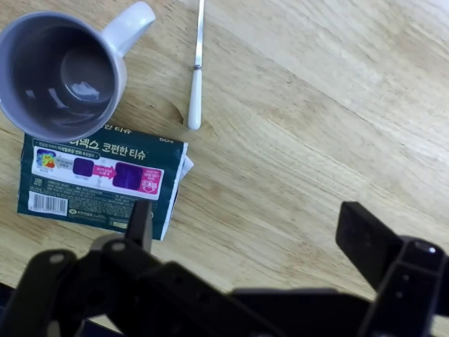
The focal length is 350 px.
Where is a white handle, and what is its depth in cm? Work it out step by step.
Pixel: (197, 76)
Endpoints: (193, 129), (197, 68)
Size in the image = √((197 - 193)² + (129 - 68)²) = 61 px
Real size ≈ 6.1 cm
Depth = focal length × real size / size in the image = 350 × 6.1 / 61 = 35.0 cm
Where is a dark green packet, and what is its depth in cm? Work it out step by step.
Pixel: (86, 176)
Endpoints: (21, 160), (177, 190)
Size in the image = √((177 - 21)² + (190 - 160)²) = 159 px
Real size ≈ 15.9 cm
Depth = focal length × real size / size in the image = 350 × 15.9 / 159 = 35.0 cm
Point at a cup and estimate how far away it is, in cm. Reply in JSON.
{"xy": [58, 70], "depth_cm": 33.5}
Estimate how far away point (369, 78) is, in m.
0.362
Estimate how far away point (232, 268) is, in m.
0.427
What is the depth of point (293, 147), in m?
0.381
